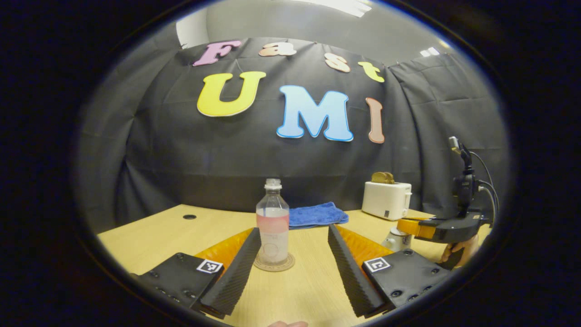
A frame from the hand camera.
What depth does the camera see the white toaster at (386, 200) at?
~0.483 meters.
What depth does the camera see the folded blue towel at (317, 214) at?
~0.543 meters.
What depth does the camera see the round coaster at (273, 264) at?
~0.231 meters.
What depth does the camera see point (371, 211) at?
~0.560 meters.
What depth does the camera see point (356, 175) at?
~0.651 meters.
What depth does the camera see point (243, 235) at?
~0.118 meters.
